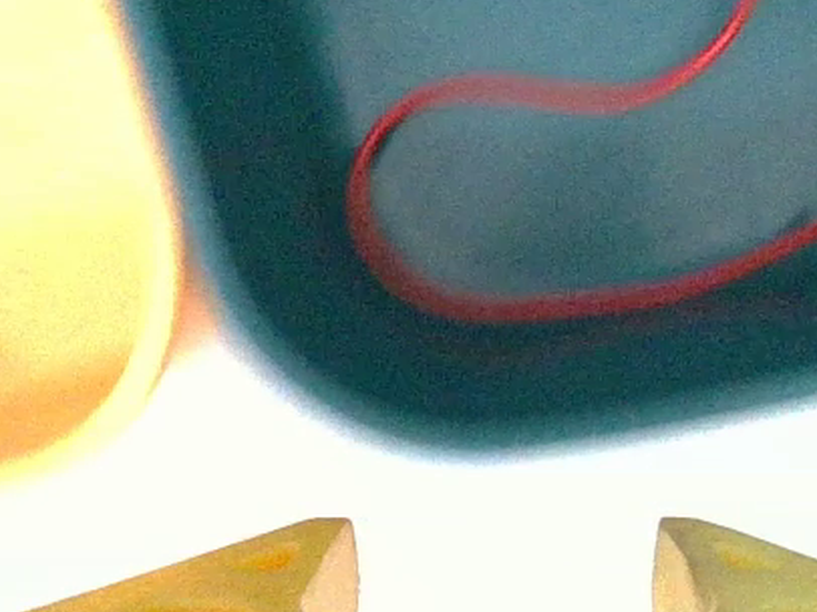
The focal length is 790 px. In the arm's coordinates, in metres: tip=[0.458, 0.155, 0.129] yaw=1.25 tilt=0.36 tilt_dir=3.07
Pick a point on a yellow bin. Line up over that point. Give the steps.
Yellow bin: pixel (19, 240)
Spot straight below the gripper: (529, 438)
Error right in the image ≈ -0.140 m
Error up in the image ≈ 0.028 m
Image right, in the arm's axes = (cos(yaw), sin(yaw)) = (cos(1.25), sin(1.25)) = (0.315, 0.949)
Image up, in the arm's axes = (-sin(yaw), cos(yaw)) = (-0.949, 0.315)
Move = error right × image right + error up × image up = -0.140 × (0.315, 0.949) + 0.028 × (-0.949, 0.315) = (-0.071, -0.124) m
Goal = tip + move = (0.458, 0.155) + (-0.071, -0.124) = (0.387, 0.031) m
Distance to move = √((-0.071)² + (-0.124)²) = 0.143 m
Lined up before the move (within 0.02 m)? 0.143 ≥ 0.02, so no
